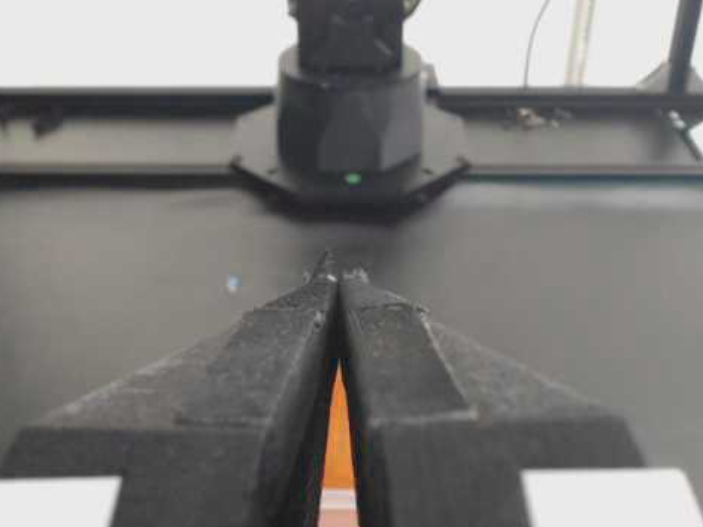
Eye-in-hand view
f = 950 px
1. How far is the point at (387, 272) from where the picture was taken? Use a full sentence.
Along the camera's viewing axis, the point at (387, 272) is 70.0cm out.
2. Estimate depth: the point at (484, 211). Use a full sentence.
The camera sees the point at (484, 211) at a depth of 78.4cm.
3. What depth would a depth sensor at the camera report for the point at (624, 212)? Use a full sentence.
The distance from the camera to the point at (624, 212) is 78.6cm.
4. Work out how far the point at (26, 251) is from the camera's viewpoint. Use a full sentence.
The camera sees the point at (26, 251) at a depth of 72.3cm.
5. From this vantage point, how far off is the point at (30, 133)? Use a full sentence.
The camera's distance to the point at (30, 133) comes out to 91.6cm.
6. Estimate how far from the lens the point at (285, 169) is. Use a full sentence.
In this image, the depth of the point at (285, 169) is roughly 79.8cm.
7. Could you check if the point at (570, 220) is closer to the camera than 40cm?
No.
